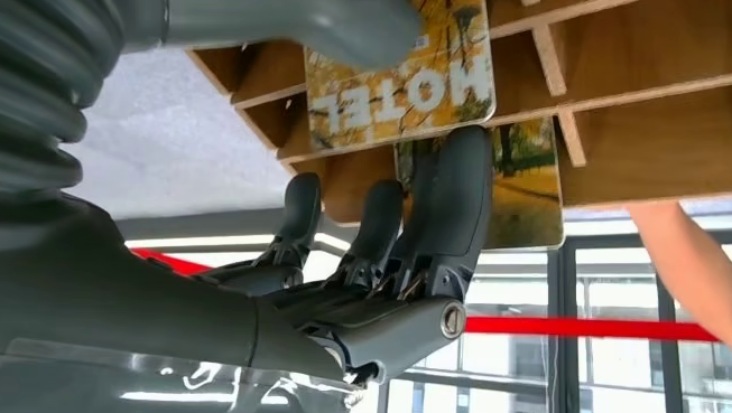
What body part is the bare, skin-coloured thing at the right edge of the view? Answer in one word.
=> Arm
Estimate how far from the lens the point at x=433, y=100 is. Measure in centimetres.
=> 11.2
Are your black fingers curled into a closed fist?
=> No, the black fingers are extended.
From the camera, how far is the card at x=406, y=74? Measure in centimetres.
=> 11.5
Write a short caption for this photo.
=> Robot hand near printed panels and wooden shelving
